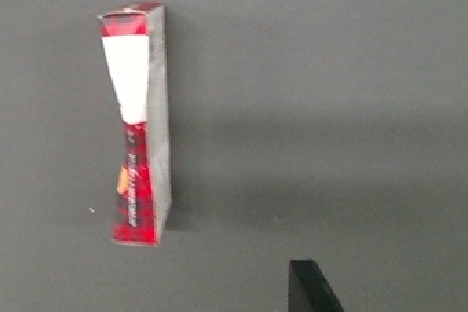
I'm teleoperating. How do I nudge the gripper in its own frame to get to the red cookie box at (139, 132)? left 1.1 centimetres, down 2.8 centimetres, forward 29.4 centimetres
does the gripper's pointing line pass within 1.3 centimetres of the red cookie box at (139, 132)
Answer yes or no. no
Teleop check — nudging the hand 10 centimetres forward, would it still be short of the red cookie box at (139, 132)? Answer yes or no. yes
